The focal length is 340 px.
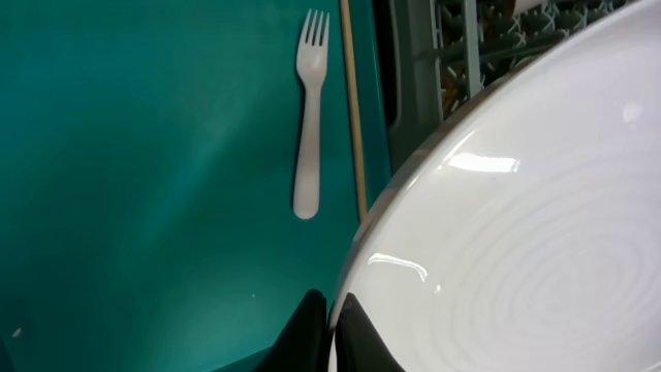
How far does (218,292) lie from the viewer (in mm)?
257

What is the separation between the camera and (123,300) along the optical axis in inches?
9.04

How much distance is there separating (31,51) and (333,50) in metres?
0.193

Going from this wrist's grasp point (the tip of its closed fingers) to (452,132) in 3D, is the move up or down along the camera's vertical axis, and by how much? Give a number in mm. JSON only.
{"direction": "up", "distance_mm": 49}

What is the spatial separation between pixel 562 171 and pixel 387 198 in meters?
0.068

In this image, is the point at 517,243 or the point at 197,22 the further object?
the point at 197,22

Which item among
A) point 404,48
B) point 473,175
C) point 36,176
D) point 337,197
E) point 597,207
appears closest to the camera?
point 473,175

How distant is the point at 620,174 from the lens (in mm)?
122

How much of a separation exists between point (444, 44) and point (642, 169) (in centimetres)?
21.9

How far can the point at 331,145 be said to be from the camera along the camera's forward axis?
0.279 m

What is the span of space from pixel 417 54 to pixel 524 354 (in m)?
0.198

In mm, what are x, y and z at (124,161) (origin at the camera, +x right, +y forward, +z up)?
(-136, 218, 17)

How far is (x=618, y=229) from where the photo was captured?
0.133 metres

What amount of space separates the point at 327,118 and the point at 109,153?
0.156m

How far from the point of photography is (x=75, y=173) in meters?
0.208

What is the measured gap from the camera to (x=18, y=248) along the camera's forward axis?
201mm

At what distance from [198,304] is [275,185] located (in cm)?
10.6

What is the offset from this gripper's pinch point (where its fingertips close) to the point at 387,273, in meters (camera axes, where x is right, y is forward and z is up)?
(0.018, 0.005, 0.008)

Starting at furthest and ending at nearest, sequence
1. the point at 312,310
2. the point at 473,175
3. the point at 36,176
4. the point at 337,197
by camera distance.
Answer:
the point at 337,197 → the point at 36,176 → the point at 473,175 → the point at 312,310

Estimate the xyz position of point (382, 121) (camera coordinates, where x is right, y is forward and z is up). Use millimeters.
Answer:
(44, 288, 56)

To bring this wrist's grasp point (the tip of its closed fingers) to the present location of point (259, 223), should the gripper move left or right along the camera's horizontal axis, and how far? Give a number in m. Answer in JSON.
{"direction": "left", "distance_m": 0.055}

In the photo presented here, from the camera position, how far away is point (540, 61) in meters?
0.094

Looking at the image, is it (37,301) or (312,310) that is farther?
(37,301)

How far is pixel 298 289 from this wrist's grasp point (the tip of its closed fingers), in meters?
0.200

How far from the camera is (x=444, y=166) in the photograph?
9.6cm

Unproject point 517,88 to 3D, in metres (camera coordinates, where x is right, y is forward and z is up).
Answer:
(0.053, 0.096, 0.028)
